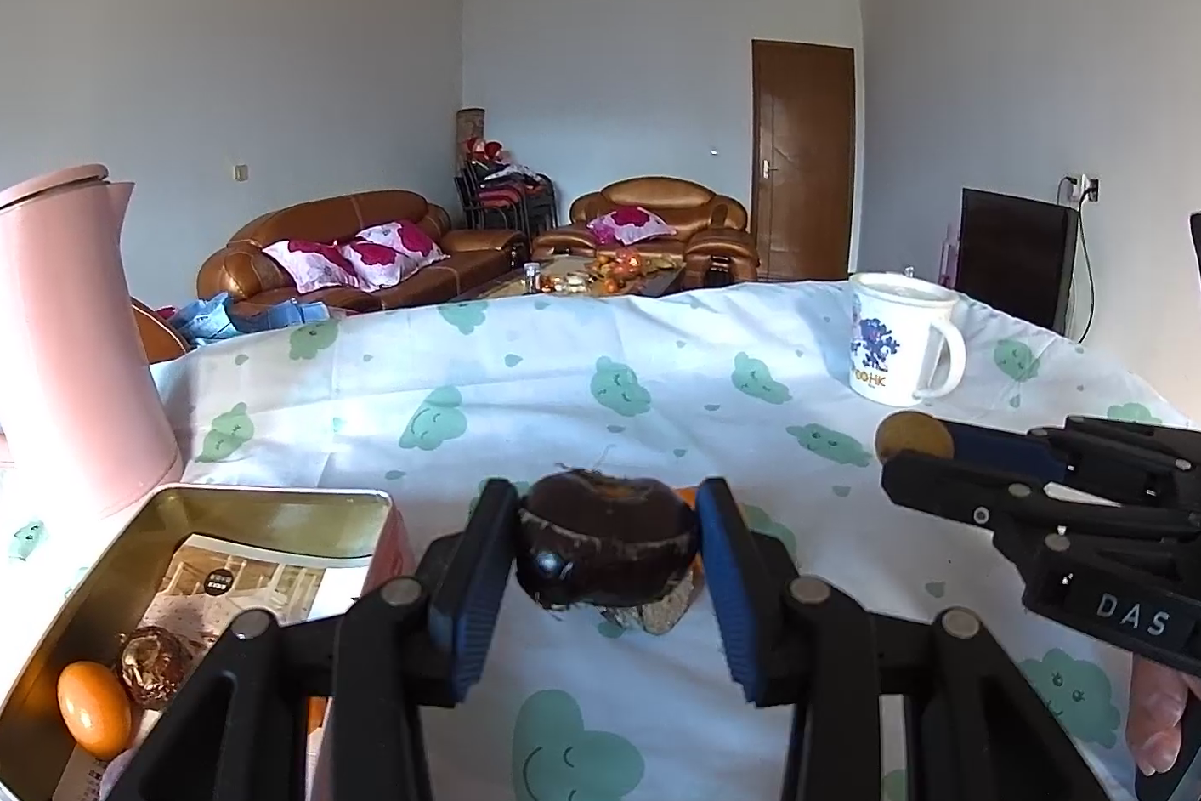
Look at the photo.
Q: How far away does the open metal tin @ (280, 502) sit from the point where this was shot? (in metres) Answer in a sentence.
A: Relative to the camera, the open metal tin @ (280, 502) sits at a depth of 0.206 m.
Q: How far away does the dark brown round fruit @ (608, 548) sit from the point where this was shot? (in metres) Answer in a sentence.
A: Relative to the camera, the dark brown round fruit @ (608, 548) sits at a depth of 0.096 m.
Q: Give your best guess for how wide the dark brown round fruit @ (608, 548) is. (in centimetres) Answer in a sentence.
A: Width-wise, the dark brown round fruit @ (608, 548) comes in at 3.7 cm.
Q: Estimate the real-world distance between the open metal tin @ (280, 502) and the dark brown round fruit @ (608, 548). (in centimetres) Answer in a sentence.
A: Measured in 3D, the distance from the open metal tin @ (280, 502) to the dark brown round fruit @ (608, 548) is 19.3 cm.
